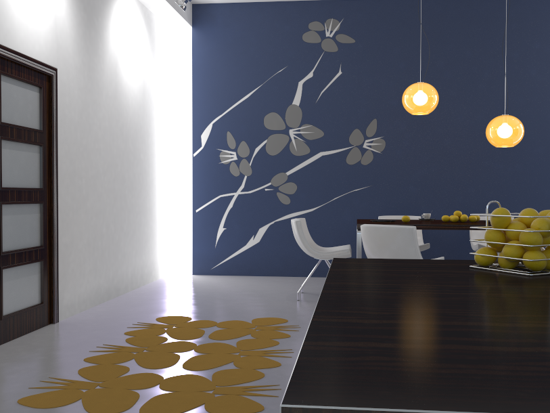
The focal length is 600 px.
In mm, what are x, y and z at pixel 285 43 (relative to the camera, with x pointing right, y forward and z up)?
(130, 7626, 2064)

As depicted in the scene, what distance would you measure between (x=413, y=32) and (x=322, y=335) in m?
7.20

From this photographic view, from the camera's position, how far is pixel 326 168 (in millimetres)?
7586

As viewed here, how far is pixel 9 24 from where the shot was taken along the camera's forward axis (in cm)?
425

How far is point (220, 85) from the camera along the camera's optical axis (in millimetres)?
7749

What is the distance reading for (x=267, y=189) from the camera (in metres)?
7.69

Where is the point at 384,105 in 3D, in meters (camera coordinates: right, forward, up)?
(1.37, 7.48, 1.26)

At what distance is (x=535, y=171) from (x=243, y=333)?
4.59 m

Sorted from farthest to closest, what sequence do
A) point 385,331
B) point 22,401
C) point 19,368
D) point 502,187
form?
1. point 502,187
2. point 19,368
3. point 22,401
4. point 385,331

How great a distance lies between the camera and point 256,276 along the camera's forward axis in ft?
25.3

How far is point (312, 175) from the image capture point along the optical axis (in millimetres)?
7612

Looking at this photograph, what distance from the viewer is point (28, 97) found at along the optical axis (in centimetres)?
457

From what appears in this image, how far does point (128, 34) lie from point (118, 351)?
374 cm

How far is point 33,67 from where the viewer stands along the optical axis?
455 centimetres

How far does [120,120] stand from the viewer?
6.22 metres

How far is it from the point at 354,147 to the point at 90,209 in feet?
11.3

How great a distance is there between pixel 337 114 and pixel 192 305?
126 inches

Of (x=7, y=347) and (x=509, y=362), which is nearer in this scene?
(x=509, y=362)

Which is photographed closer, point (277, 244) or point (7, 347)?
point (7, 347)

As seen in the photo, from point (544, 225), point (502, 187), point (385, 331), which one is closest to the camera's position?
point (385, 331)

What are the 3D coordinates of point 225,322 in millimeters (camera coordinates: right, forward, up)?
(-402, 4901, -947)

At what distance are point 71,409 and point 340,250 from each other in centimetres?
340

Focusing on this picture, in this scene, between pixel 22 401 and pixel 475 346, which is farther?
pixel 22 401
